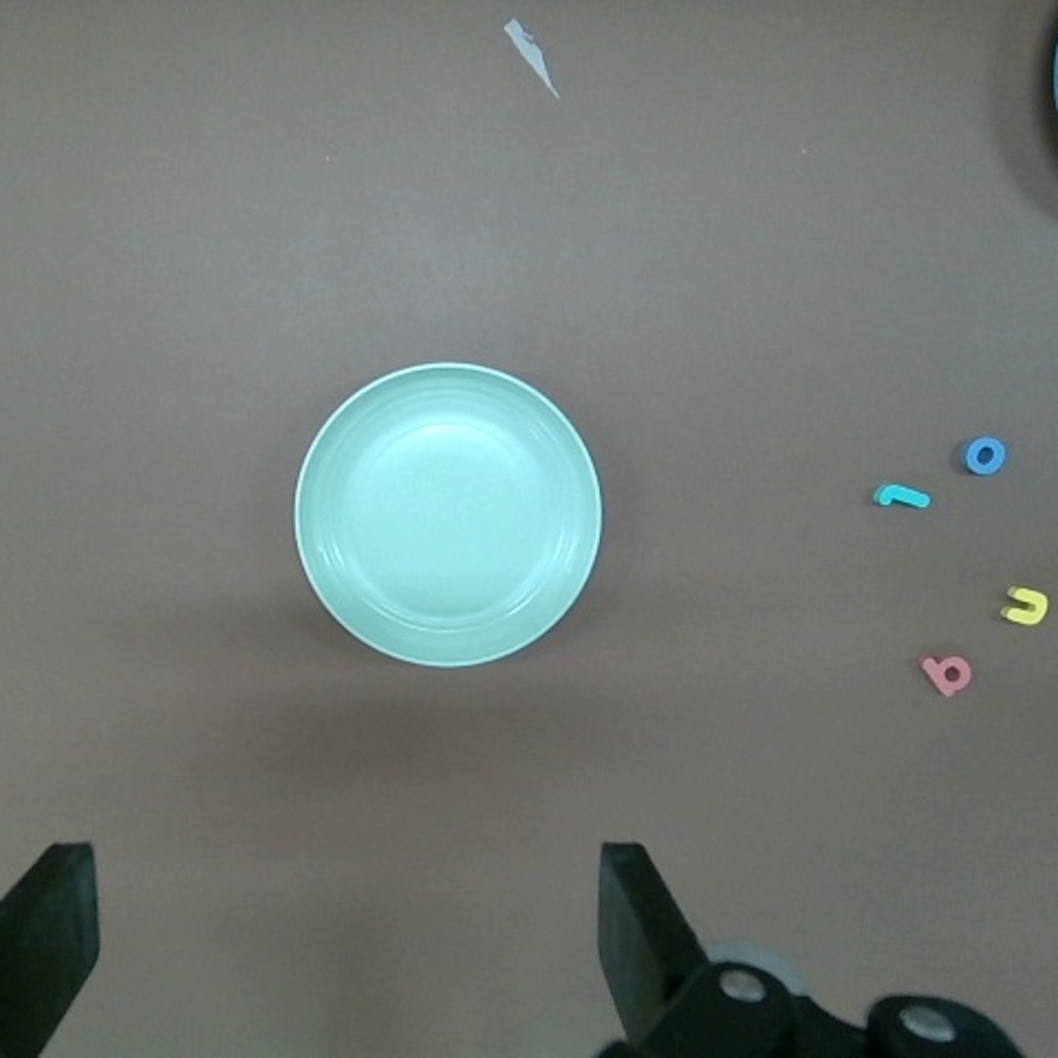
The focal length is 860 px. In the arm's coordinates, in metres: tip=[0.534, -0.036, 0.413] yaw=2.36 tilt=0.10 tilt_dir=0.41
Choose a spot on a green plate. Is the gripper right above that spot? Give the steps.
Green plate: at (448, 505)
Spot straight below the gripper: (410, 521)
Error right in the image ≈ 0.025 m
Error up in the image ≈ 0.011 m
Image right, in the arm's axes = (cos(yaw), sin(yaw)) = (cos(2.36), sin(2.36)) = (-0.710, 0.704)
Image up, in the arm's axes = (-sin(yaw), cos(yaw)) = (-0.704, -0.710)
Move = error right · image right + error up · image up = 0.025 · (-0.710, 0.704) + 0.011 · (-0.704, -0.710) = (-0.025, 0.010) m
Target = tip + move = (0.534, -0.036) + (-0.025, 0.010) = (0.509, -0.026) m
Distance to move = √((-0.025)² + 0.010²) = 0.027 m
Lined up (within 0.02 m)? 0.027 ≥ 0.02, so no
